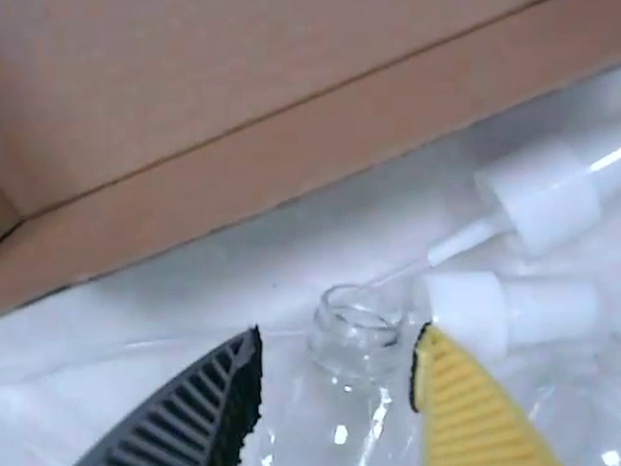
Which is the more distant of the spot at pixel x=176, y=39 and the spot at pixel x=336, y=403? The spot at pixel x=336, y=403 lies farther out.
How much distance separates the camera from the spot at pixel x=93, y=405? 0.144 metres, roughly.
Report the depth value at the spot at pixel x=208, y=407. It's roughly 0.102 metres from the lens.
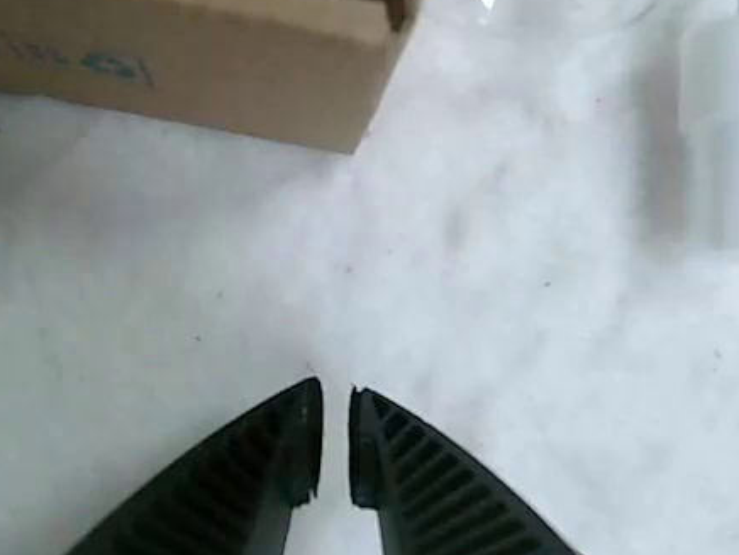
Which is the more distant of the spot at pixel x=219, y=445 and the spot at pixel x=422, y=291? The spot at pixel x=422, y=291 lies farther out.
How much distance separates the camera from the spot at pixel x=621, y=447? 0.147 metres, roughly.
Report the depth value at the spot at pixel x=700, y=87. It's roughly 0.138 metres from the lens.
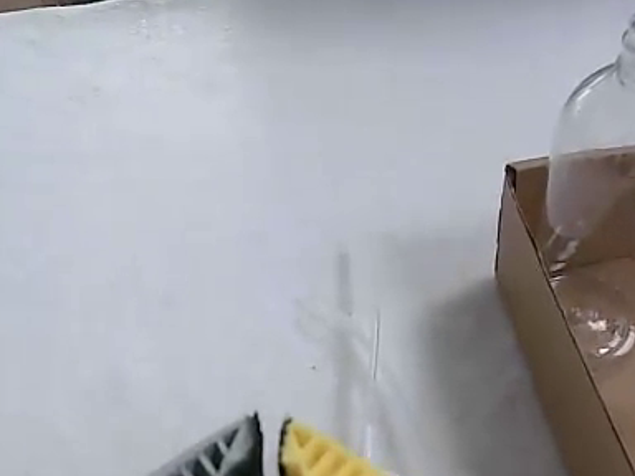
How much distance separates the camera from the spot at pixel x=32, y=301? 0.276 metres, roughly.
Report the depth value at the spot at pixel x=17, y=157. It's roughly 0.337 metres from the lens.
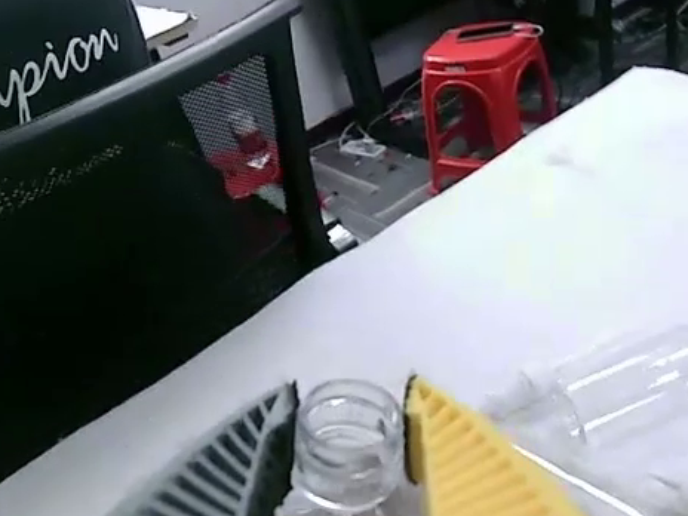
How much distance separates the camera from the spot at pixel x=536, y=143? 0.626 metres, roughly.
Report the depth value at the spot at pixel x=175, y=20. It's roughly 1.609 metres from the lens.
